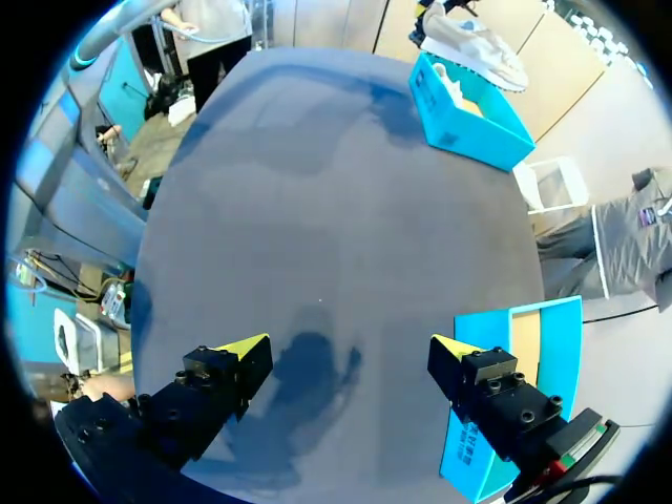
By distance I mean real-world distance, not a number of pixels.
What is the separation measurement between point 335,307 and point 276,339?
0.355 ft

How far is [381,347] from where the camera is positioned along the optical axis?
1.109 ft

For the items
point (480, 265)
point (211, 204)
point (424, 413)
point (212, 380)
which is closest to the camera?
point (212, 380)

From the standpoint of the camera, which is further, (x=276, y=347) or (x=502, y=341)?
(x=276, y=347)

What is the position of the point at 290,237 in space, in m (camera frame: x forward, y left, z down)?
(0.365, 0.103, -0.035)

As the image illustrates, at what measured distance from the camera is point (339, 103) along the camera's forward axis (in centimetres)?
48.3

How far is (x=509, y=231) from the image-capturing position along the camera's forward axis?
0.45 m

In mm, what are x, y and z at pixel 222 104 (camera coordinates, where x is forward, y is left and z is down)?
(438, 369, -441)

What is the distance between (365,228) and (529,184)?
1.43 meters

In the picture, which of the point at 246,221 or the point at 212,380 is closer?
the point at 212,380

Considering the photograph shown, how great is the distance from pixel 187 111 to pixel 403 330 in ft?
7.53

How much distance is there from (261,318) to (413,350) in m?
0.26

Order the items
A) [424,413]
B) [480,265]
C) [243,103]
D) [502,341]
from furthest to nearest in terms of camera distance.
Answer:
[243,103]
[480,265]
[424,413]
[502,341]

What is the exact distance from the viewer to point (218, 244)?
1.122 ft

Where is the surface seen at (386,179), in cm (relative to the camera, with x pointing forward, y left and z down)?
(42.9, -7.4, -16.2)

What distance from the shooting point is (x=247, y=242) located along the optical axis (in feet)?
1.15

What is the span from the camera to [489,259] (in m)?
0.42

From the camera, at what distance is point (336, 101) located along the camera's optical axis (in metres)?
0.48

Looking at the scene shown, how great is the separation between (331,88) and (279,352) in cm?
66.7

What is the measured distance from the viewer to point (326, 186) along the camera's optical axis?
1.319ft

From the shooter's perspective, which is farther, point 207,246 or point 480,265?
point 480,265

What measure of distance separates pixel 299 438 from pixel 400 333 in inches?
10.06

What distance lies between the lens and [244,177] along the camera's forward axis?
38.3cm
